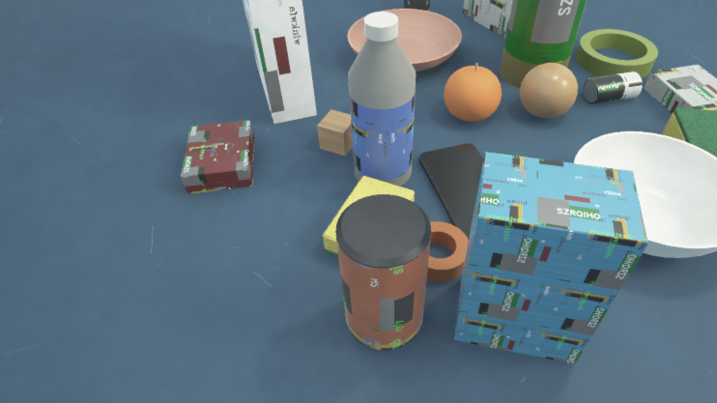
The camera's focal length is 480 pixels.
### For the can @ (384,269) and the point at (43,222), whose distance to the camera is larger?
My answer is the point at (43,222).

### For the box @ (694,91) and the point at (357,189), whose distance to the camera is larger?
My answer is the box @ (694,91).

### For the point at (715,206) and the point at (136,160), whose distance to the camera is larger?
My answer is the point at (136,160).

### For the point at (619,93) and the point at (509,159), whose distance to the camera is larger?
My answer is the point at (619,93).

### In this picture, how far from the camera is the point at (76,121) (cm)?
About 63.7 cm.

